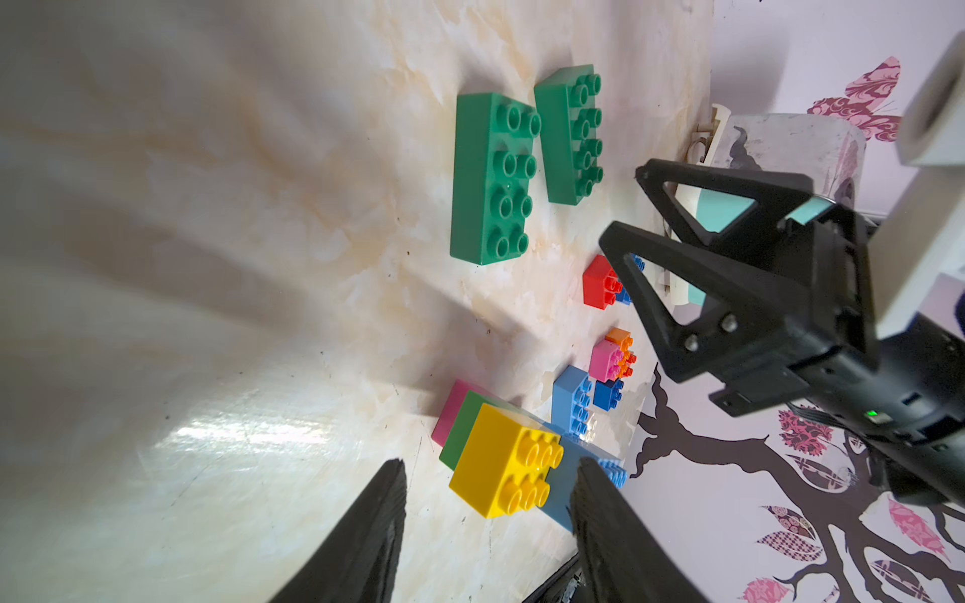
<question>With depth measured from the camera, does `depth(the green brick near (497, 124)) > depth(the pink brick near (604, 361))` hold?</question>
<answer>no</answer>
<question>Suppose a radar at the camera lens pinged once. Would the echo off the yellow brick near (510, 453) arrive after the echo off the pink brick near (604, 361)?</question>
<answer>no</answer>
